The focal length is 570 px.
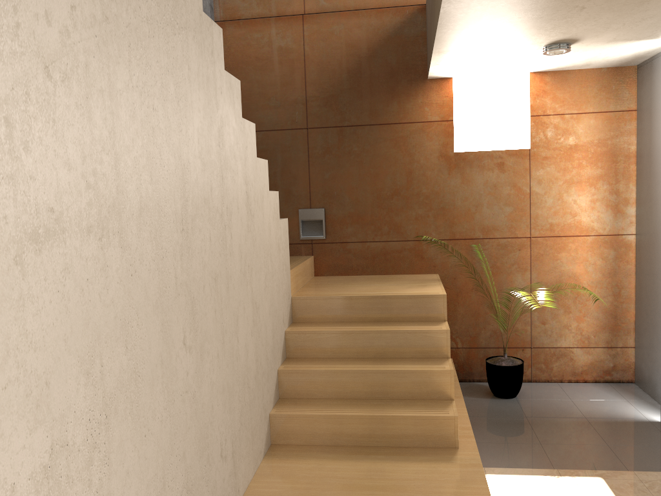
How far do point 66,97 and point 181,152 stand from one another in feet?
2.32

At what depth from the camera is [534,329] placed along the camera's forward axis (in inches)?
186

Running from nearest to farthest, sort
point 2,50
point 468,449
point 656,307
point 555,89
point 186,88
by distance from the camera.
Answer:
point 2,50 < point 186,88 < point 468,449 < point 656,307 < point 555,89

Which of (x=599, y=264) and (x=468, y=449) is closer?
(x=468, y=449)

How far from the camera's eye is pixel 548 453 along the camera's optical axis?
3468 millimetres

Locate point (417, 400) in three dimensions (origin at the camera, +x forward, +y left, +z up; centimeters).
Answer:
(337, -51, -90)

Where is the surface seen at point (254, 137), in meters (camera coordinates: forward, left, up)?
(3.07, 0.41, 0.59)

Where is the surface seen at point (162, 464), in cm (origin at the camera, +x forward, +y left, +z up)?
(185, 54, -70)

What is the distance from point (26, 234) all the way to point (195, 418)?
114 cm

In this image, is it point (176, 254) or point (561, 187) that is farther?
point (561, 187)

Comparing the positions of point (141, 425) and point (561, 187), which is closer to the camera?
point (141, 425)

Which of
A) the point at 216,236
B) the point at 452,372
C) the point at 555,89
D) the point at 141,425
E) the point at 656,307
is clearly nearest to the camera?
the point at 141,425

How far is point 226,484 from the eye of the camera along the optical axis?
2476 mm

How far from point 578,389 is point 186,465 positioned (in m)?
3.55

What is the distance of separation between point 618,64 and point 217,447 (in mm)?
4042

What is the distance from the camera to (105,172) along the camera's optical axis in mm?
1544

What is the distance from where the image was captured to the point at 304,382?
346 centimetres

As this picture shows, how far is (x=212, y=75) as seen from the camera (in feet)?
7.96

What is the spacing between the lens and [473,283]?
4521 mm

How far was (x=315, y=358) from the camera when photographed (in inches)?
145

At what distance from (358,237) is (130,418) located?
3.35 metres

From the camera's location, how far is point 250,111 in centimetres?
487

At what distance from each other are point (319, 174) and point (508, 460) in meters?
2.63
